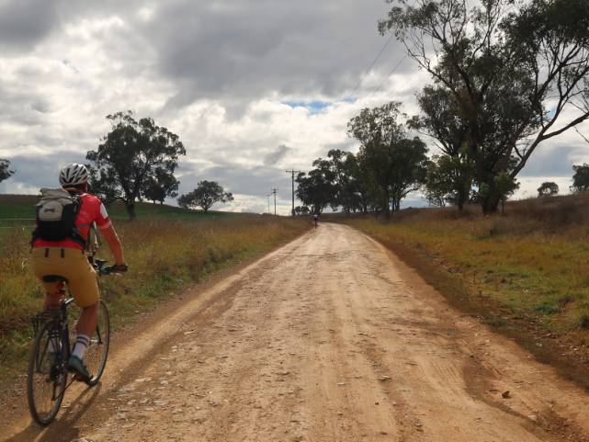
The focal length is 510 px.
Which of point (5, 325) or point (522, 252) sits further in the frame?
point (522, 252)

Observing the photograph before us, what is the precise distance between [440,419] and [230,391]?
184 cm

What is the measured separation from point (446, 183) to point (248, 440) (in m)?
33.4

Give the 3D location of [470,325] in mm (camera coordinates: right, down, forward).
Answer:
(2542, 1533, 7754)

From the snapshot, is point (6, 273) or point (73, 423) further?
point (6, 273)

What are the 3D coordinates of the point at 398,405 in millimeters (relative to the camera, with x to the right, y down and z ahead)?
(876, 1581, 4477)

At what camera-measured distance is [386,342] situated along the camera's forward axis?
6.57m

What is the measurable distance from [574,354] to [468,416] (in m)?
2.91

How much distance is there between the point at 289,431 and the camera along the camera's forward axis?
3918 mm

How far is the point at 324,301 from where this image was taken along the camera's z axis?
9.36m

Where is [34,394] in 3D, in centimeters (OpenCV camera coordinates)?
(-208, 139, 392)

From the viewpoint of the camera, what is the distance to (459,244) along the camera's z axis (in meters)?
20.1

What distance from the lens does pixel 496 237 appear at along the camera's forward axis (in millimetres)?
21122

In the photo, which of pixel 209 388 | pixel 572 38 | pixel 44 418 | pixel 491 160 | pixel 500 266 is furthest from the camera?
pixel 491 160

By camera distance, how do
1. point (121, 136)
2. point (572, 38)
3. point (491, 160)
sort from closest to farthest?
point (572, 38), point (491, 160), point (121, 136)

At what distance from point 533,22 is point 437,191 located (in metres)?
11.7

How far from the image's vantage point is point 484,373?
550 cm

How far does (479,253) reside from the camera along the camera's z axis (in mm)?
16612

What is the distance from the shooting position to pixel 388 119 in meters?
57.3

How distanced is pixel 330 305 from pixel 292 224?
42253 millimetres

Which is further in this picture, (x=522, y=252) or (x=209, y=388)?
(x=522, y=252)

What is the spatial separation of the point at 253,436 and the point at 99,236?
11757 mm

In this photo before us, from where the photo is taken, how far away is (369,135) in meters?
59.0
